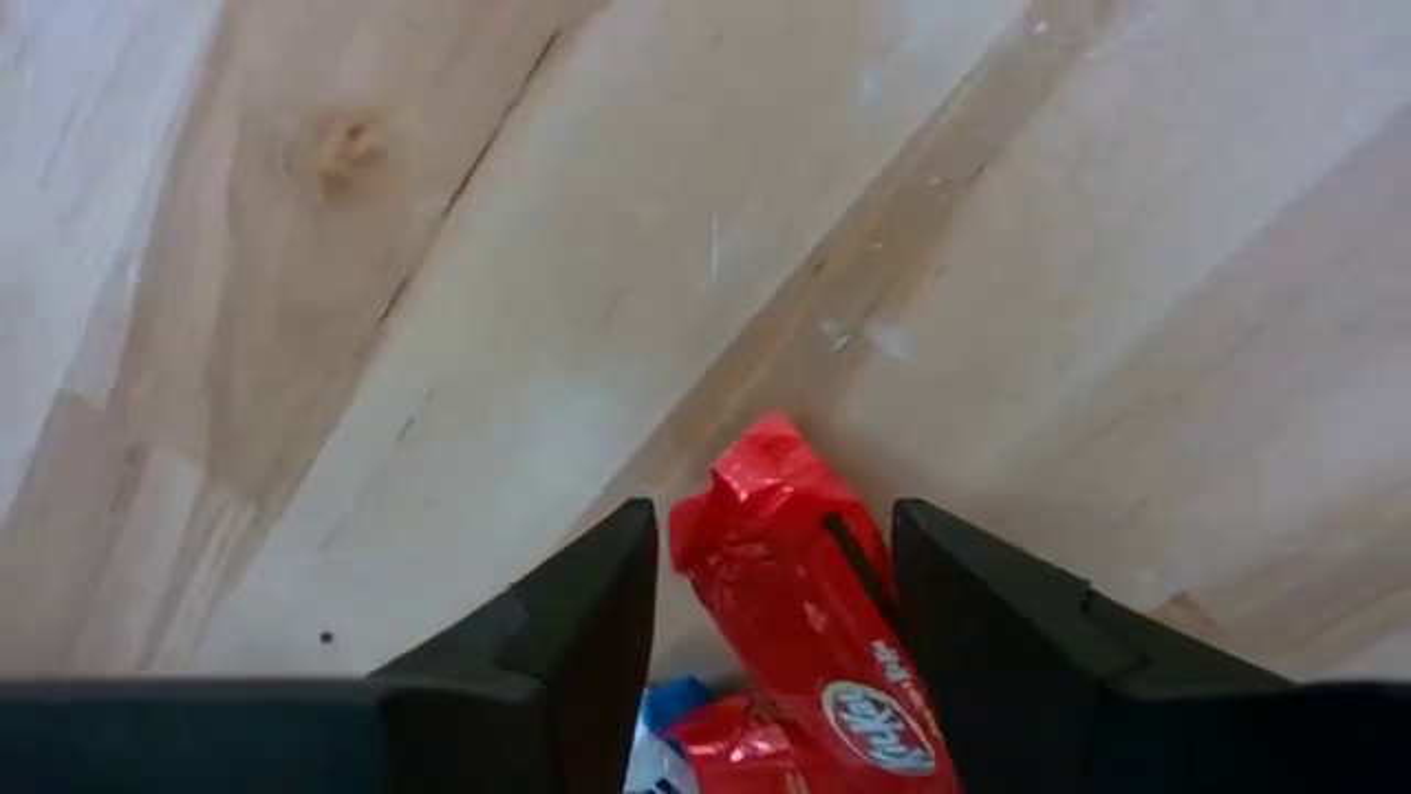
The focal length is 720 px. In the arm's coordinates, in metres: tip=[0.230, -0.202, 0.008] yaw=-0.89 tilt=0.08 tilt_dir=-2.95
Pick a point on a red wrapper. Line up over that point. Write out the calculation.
Red wrapper: at (757, 550)
Where the gripper would land: (778, 528)
Offset right in the picture ~ -0.003 m
Offset up in the picture ~ -0.004 m
Picture right, in the arm's axes = (cos(yaw), sin(yaw)) = (cos(-0.89), sin(-0.89)) = (0.629, -0.777)
Picture up, in the arm's axes = (-sin(yaw), cos(yaw)) = (0.777, 0.629)
Move = offset right * picture right + offset up * picture up = -0.003 * (0.629, -0.777) + (-0.004) * (0.777, 0.629) = (-0.005, 0.000) m
Goal = tip + move = (0.230, -0.202) + (-0.005, 0.000) = (0.225, -0.202) m
Length of the move = sqrt((-0.005)**2 + 0.000**2) = 0.005 m
Lined up before moving (within 0.02 m)? 0.005 < 0.02, so yes
